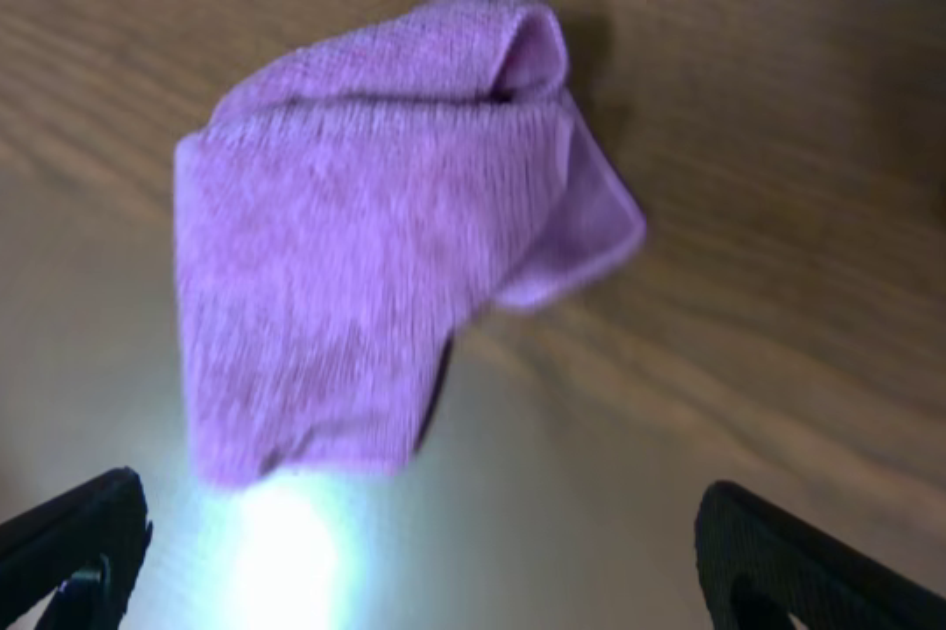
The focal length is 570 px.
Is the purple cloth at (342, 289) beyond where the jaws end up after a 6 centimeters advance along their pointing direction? yes
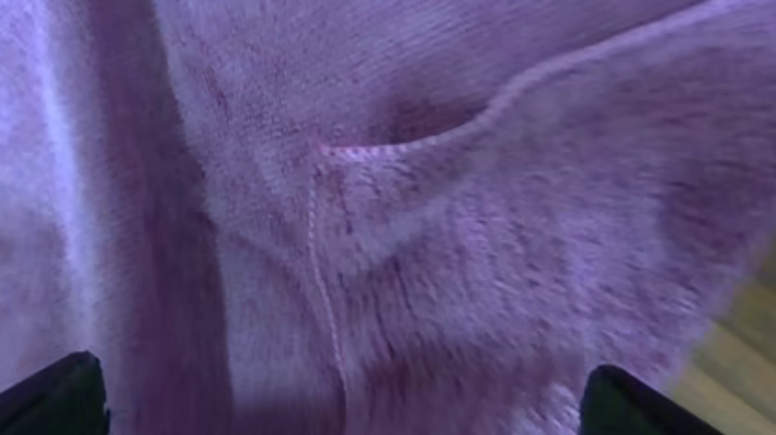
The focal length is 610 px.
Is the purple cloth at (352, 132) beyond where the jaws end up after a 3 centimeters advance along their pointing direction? yes
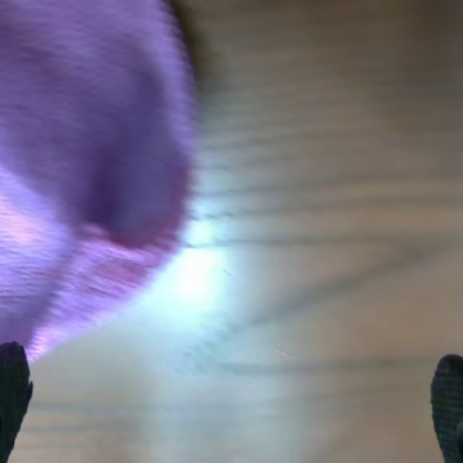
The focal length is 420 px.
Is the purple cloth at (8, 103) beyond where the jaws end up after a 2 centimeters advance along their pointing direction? yes
